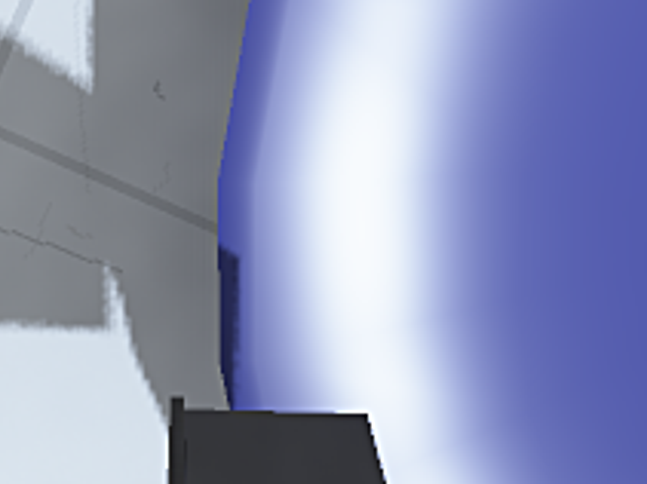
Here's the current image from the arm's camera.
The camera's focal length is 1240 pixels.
- pixel (314, 163) z distance from camera: 9.9cm
- depth reading for pixel (35, 99): 11.1cm
- pixel (87, 313) camera depth: 12.0cm
- depth reading for pixel (56, 366): 12.2cm
- pixel (587, 390) depth: 11.9cm
